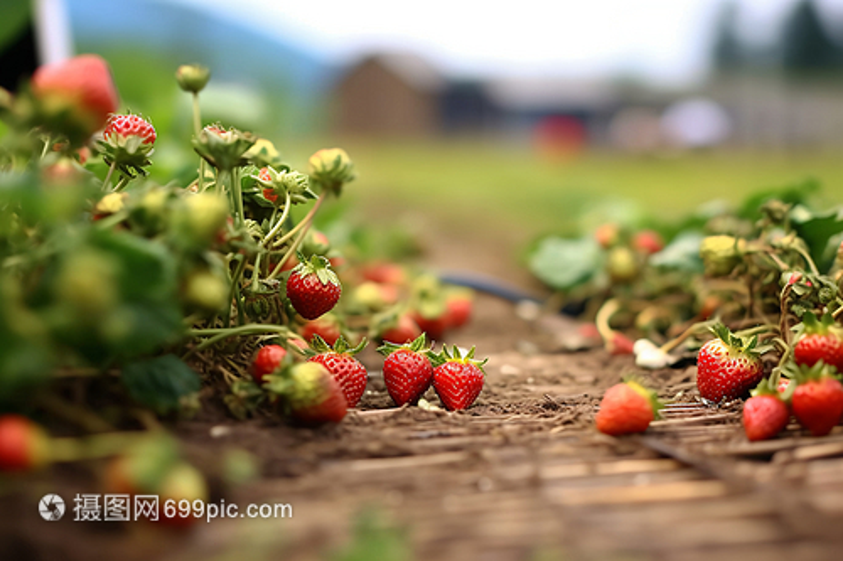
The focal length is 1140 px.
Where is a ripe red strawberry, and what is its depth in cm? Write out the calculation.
Pixel: (76, 95)
Endpoints: (32, 80), (117, 106)
Apparent size = sqrt((117 - 32)^2 + (106 - 80)^2) = 89 px
Actual size ≈ 3.5 cm
Distance from the camera = focal length * actual size / apparent size = 1140 * 3.5 / 89 = 44.8 cm
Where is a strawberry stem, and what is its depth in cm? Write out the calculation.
Pixel: (233, 334)
Endpoints: (189, 336), (299, 337)
Apparent size = sqrt((299 - 189)^2 + (337 - 336)^2) = 110 px
Actual size ≈ 4.4 cm
Distance from the camera = focal length * actual size / apparent size = 1140 * 4.4 / 110 = 45.6 cm
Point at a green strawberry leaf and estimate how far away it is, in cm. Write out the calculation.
Pixel: (161, 381)
Endpoints: (122, 379), (199, 383)
Apparent size = sqrt((199 - 122)^2 + (383 - 379)^2) = 77 px
Actual size ≈ 2.9 cm
Distance from the camera = focal length * actual size / apparent size = 1140 * 2.9 / 77 = 42.9 cm
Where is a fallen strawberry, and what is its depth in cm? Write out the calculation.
Pixel: (727, 366)
Endpoints: (710, 400), (742, 339)
Apparent size = sqrt((742 - 710)^2 + (400 - 339)^2) = 69 px
Actual size ≈ 3.1 cm
Distance from the camera = focal length * actual size / apparent size = 1140 * 3.1 / 69 = 51.2 cm
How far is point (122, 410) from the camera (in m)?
0.43
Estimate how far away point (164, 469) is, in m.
0.38
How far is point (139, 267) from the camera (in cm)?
39.5
